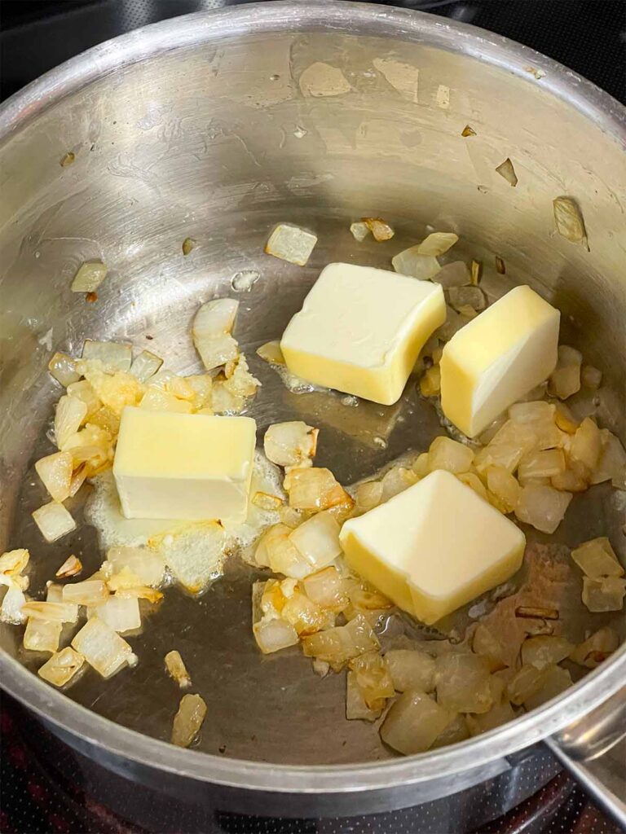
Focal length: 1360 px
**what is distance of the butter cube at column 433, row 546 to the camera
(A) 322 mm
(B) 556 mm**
A

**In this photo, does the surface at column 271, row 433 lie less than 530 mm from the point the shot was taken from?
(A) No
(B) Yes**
B

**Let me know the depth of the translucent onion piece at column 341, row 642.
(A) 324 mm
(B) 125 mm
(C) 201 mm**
A

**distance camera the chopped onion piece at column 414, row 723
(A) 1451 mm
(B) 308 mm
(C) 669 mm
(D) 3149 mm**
B

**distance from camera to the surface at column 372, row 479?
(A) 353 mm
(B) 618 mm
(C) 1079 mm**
A

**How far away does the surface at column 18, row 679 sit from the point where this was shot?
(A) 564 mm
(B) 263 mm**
B

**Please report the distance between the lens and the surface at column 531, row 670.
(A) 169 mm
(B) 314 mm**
B

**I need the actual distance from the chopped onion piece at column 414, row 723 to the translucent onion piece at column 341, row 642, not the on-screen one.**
28 mm

